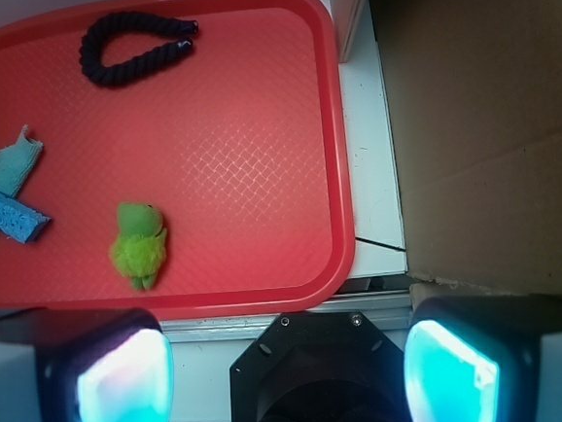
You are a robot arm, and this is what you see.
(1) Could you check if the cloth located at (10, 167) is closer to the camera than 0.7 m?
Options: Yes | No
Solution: Yes
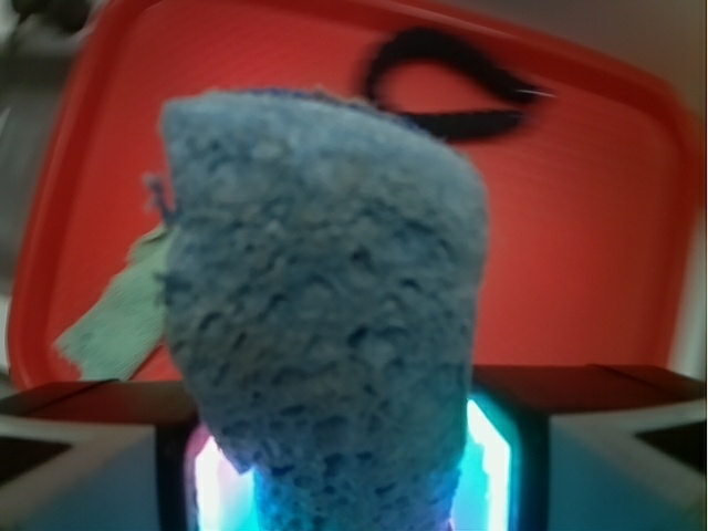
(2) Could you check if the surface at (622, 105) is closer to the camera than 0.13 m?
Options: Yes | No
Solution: No
